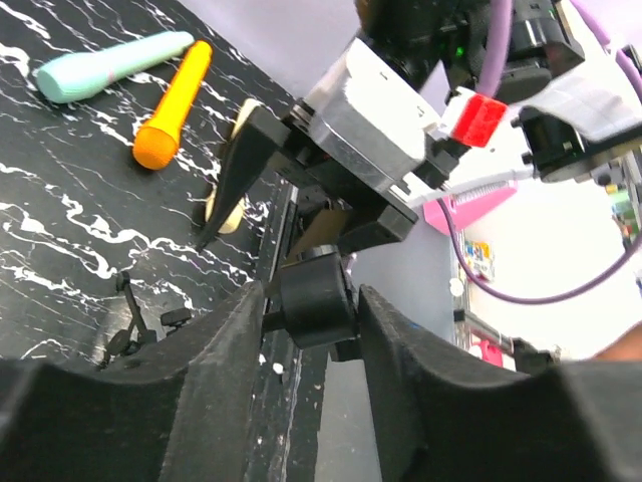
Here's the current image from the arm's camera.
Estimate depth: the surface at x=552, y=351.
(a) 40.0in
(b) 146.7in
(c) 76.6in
(a) 40.0in

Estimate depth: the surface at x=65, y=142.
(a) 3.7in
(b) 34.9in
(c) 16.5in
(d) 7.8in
(c) 16.5in

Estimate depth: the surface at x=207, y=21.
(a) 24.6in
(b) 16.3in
(a) 24.6in

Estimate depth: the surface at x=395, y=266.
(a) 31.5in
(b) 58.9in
(a) 31.5in

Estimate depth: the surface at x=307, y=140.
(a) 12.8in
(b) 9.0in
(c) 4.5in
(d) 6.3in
(b) 9.0in

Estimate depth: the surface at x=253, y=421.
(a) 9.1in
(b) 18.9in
(b) 18.9in

